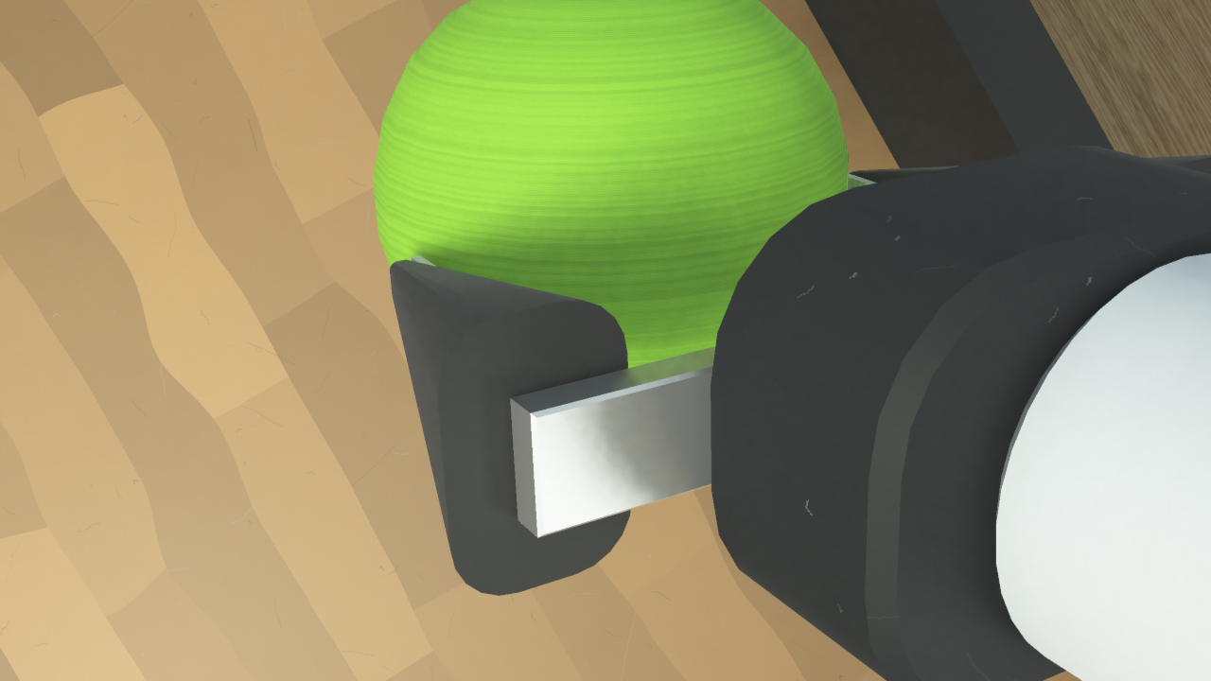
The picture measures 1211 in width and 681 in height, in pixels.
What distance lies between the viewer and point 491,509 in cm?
16.6

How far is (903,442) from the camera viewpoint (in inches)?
5.56

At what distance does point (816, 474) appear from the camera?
0.496ft

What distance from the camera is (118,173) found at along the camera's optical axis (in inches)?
18.54

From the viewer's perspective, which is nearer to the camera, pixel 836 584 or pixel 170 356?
pixel 836 584

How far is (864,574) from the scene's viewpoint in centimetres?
14.7

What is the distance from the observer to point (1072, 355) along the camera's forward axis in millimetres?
143

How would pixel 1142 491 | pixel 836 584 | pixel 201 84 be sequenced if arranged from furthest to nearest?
pixel 201 84 → pixel 836 584 → pixel 1142 491

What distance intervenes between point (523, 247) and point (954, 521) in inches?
3.54

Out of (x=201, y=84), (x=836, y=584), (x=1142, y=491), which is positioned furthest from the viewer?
(x=201, y=84)

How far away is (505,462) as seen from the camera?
16.5cm

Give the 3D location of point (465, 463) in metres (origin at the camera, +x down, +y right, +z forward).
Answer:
(0.014, -0.016, 0.163)

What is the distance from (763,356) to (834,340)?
0.035 feet

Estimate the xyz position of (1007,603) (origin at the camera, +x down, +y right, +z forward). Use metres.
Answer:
(0.027, 0.042, 0.151)

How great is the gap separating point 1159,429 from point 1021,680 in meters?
0.042

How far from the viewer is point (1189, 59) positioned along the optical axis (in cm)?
137.7

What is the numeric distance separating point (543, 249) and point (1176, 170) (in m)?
0.089

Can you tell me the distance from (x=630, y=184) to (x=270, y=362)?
0.929 ft

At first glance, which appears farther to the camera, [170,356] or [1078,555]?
[170,356]

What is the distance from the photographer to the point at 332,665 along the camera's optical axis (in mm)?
472

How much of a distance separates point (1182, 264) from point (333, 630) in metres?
0.371

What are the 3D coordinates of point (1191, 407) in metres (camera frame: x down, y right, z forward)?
(0.006, 0.053, 0.131)

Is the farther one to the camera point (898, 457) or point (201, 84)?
point (201, 84)
